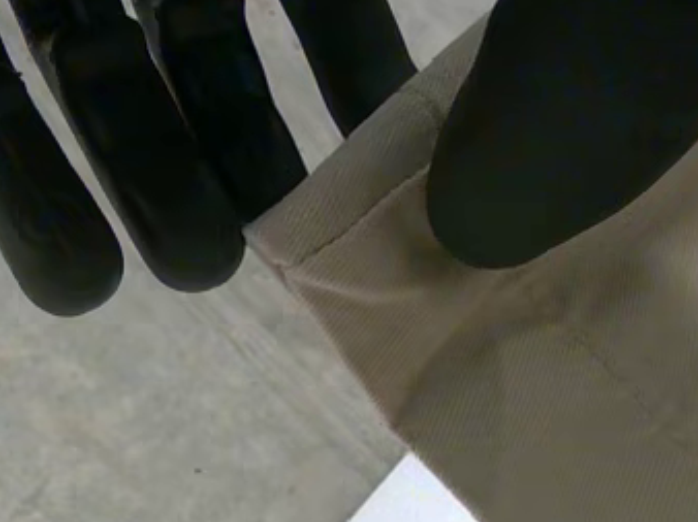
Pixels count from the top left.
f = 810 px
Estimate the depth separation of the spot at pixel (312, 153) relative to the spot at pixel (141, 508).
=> About 85 millimetres further away.
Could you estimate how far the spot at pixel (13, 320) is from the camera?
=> About 444 millimetres.
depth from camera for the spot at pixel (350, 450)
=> Around 496 millimetres.
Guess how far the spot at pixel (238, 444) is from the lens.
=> It's 473 millimetres away.
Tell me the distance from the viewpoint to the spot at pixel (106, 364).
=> It's roughly 457 millimetres from the lens.
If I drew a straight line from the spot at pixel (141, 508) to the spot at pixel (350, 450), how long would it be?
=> Roughly 130 millimetres in a straight line.
